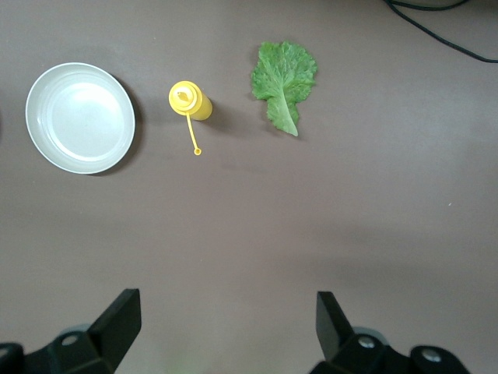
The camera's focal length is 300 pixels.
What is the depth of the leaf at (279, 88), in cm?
54.2
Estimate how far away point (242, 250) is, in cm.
61.2
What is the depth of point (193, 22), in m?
0.542
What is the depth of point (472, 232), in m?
0.605
